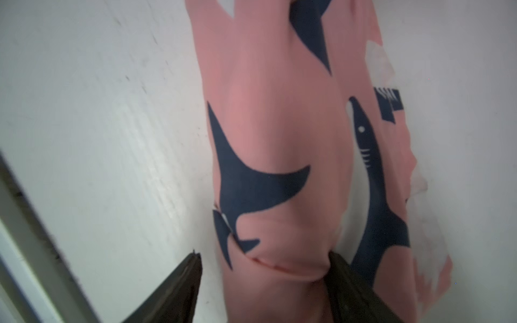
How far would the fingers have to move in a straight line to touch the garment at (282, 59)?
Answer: 9.2 cm
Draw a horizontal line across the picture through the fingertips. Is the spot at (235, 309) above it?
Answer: no
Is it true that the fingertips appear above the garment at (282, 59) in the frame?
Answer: no
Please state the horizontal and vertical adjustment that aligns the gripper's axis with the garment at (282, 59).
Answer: right: 0.9 cm; up: 8.9 cm
